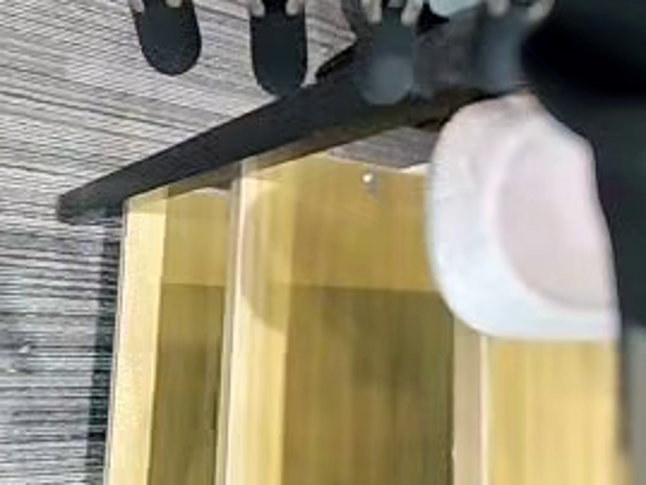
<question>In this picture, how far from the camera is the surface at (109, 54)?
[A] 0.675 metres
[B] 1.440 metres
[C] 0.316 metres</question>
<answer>[A] 0.675 metres</answer>
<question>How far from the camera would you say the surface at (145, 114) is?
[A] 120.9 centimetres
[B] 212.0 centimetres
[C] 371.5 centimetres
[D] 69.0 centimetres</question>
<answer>[D] 69.0 centimetres</answer>
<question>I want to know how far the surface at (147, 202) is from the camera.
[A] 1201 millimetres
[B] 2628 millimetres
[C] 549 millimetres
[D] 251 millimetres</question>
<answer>[C] 549 millimetres</answer>
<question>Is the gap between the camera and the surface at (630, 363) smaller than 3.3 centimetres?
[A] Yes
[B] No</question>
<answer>[B] No</answer>
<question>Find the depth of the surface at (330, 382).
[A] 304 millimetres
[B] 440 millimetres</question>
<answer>[B] 440 millimetres</answer>
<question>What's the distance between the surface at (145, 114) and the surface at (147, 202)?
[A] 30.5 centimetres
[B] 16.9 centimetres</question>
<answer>[B] 16.9 centimetres</answer>
